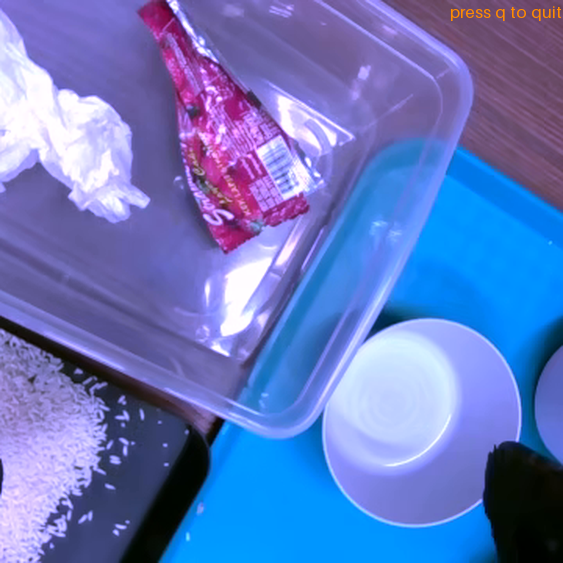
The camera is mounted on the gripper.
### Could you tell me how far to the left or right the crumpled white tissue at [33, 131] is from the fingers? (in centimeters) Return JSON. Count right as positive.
{"right_cm": -10.0}

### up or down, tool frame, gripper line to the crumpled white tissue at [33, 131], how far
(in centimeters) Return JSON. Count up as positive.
{"up_cm": 3.1}

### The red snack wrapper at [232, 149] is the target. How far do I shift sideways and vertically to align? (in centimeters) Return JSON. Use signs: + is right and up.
{"right_cm": -0.7, "up_cm": 1.5}

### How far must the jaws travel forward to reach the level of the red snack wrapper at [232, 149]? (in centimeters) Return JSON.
{"result_cm": 21.3}

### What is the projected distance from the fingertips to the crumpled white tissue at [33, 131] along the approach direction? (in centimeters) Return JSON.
{"result_cm": 17.7}

